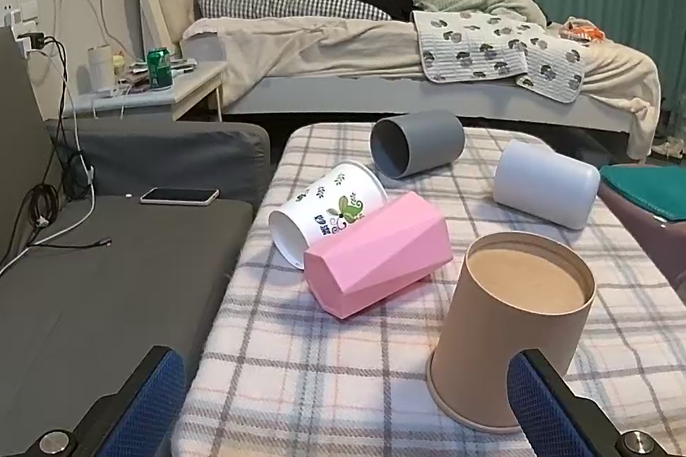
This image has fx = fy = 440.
Estimate the physical length of the pink cup near x=397, y=245 from the picture. Use cm. Round it. Write numbers in words. eleven centimetres
What's the as-the-crow-flies distance from the brown paper cup near x=523, y=293 to the pink cup near x=397, y=245 (cm)? Round it. Write numbers in words. eleven centimetres
is the pink cup near x=397, y=245 thinner than 9 centimetres across
Answer yes or no. yes
distance from camera to the white paper cup near x=351, y=191 (cm)? Round it. Write numbers in words. thirty-five centimetres
